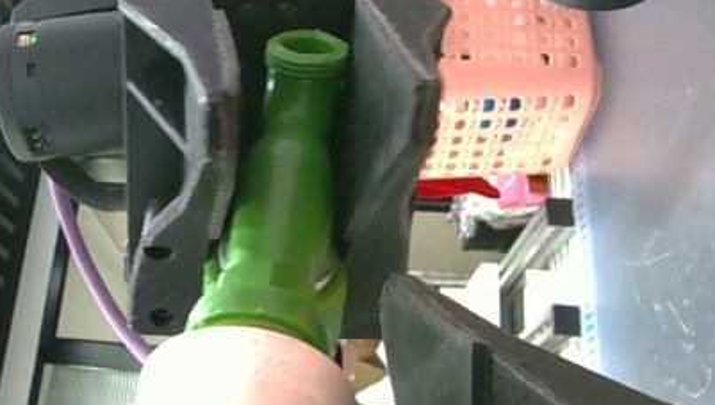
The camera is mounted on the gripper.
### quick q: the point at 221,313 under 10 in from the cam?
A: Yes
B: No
A

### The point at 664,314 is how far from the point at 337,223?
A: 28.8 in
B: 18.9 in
B

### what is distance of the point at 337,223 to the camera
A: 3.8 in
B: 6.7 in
B

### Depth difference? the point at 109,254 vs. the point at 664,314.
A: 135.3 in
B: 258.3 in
A

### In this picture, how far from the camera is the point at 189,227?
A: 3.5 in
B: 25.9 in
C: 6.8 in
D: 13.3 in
C

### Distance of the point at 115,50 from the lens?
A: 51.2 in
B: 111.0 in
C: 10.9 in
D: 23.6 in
C

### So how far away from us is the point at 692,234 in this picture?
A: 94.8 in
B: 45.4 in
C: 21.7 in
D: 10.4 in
C

